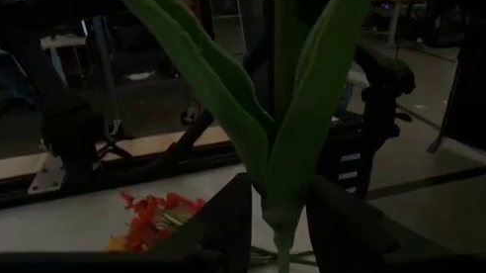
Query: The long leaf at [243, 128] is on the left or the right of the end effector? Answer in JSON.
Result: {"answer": "left"}
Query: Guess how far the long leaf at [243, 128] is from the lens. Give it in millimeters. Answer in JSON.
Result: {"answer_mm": 100}
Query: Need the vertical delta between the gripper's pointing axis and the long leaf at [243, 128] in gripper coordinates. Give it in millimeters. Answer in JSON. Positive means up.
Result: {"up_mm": 23}
